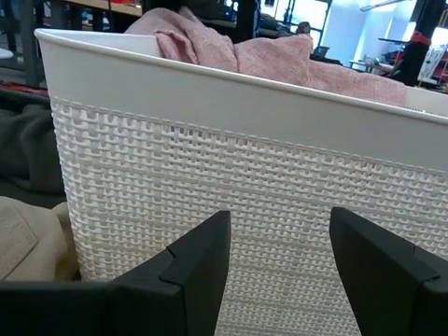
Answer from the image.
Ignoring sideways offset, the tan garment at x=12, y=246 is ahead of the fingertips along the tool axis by 1.2 inches.
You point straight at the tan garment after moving 5.2 inches to the left and 1.2 inches down.
